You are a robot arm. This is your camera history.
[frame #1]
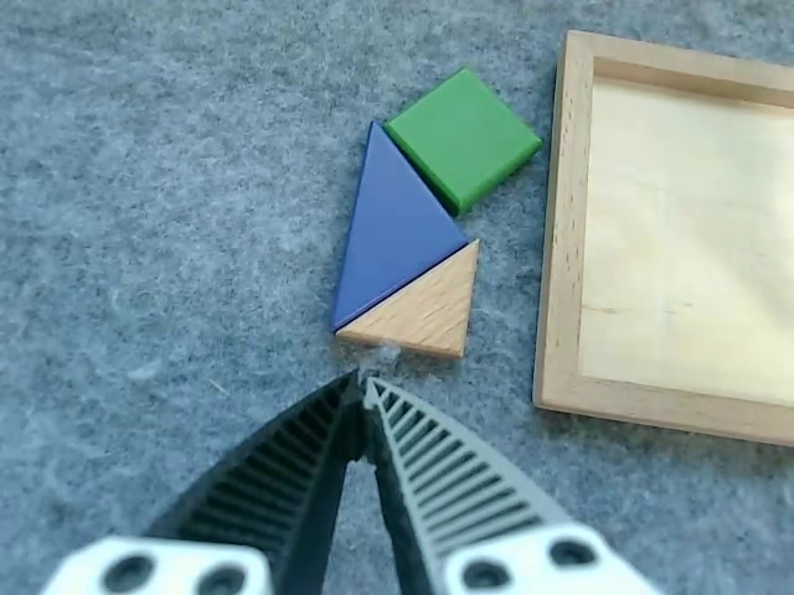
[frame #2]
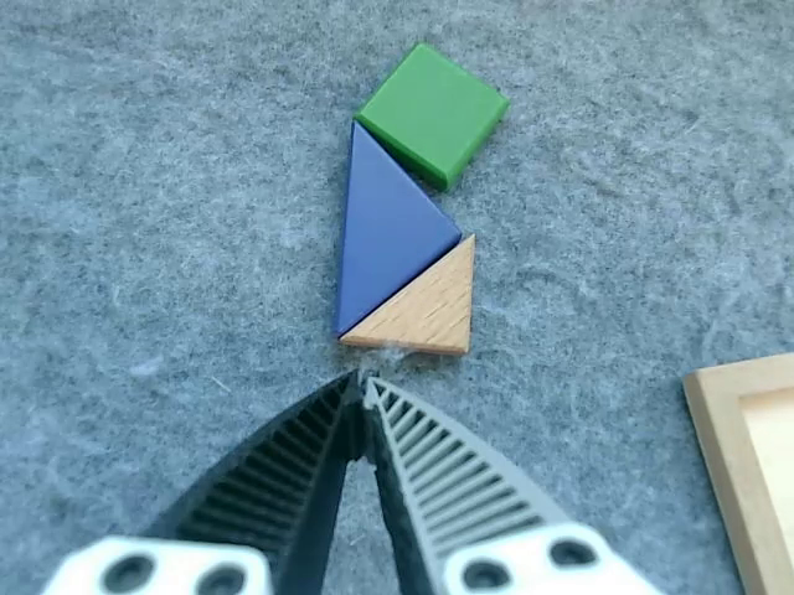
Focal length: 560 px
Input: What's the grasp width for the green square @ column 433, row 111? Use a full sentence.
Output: A grasp on the green square @ column 433, row 111 requires a jaw opening of about 32 millimetres.
